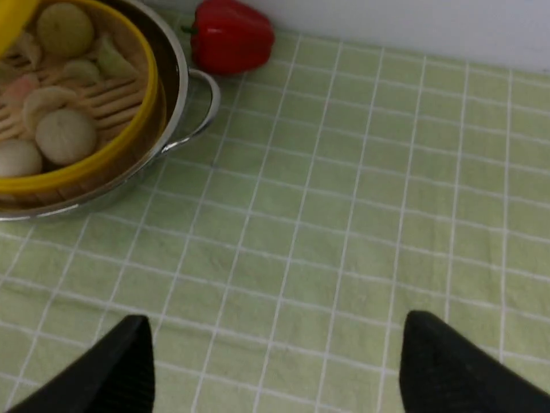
Operator: How far into the scene is the spot at pixel (459,125), counting from the camera?
Robot: 56.4 cm
Operator: How far into the scene is the spot at pixel (75,71), counting from the camera?
Robot: 48.9 cm
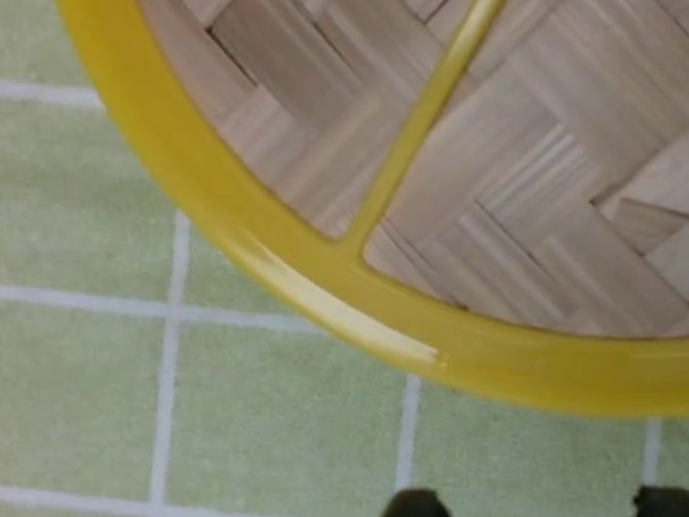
Operator: How far into the scene is the spot at pixel (152,155), counting from the camera?
Robot: 20.7 cm
Operator: How far into the scene is the spot at pixel (673,394), counting from the camera?
Robot: 19.2 cm
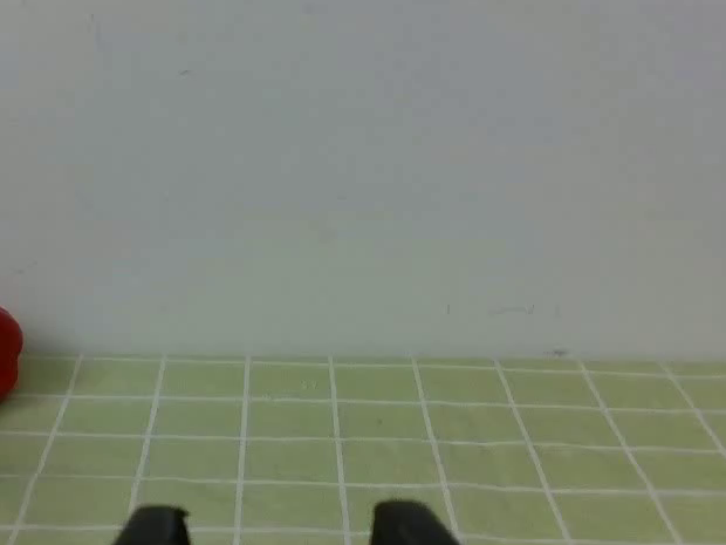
Operator: How far into the scene is the spot at pixel (8,460), counting from the camera?
Robot: 50.2 cm
Operator: How far into the scene is the spot at pixel (524,503), counting from the camera?
Robot: 49.6 cm
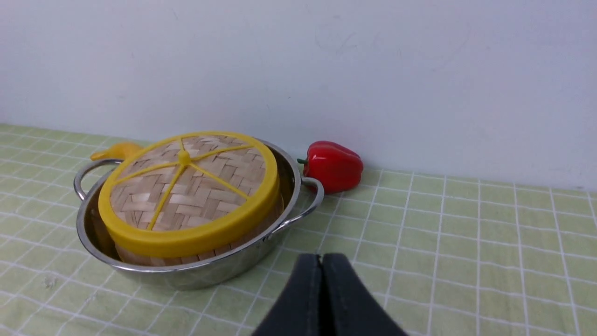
Operator: How far into the scene is the spot at pixel (270,303), counting from the camera?
Robot: 49.0 cm
Operator: How far into the scene is the spot at pixel (492,191), counting from the camera?
Robot: 62.5 cm
